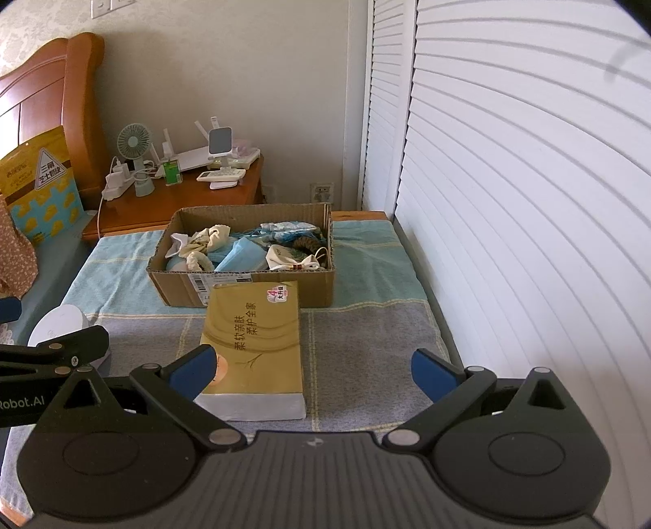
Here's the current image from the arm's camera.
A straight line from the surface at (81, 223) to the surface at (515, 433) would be 101 cm long.
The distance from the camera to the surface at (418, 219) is 44 cm.
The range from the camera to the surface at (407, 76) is 39 cm.
